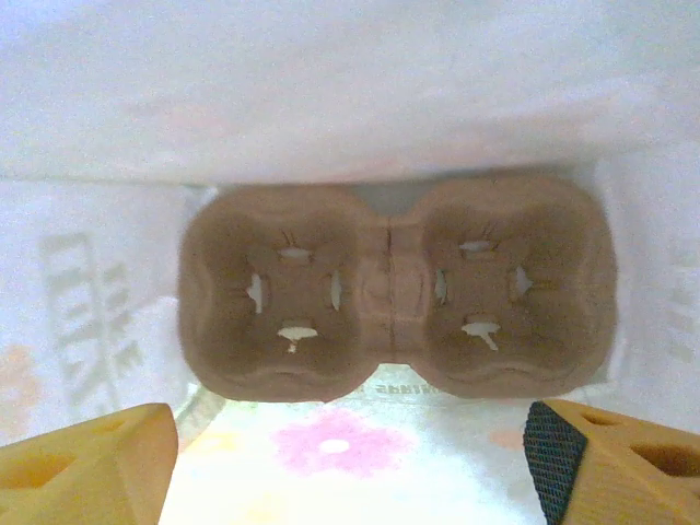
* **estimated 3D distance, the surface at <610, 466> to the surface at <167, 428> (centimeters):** 8.3
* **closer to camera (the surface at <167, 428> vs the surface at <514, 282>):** surface at <167, 428>
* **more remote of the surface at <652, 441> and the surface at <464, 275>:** surface at <464, 275>
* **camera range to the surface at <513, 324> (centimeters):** 25.5
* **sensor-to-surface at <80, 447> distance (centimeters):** 7.1
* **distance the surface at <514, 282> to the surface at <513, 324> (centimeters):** 2.5
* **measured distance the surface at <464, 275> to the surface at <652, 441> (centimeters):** 18.8
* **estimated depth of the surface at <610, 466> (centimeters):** 6.5
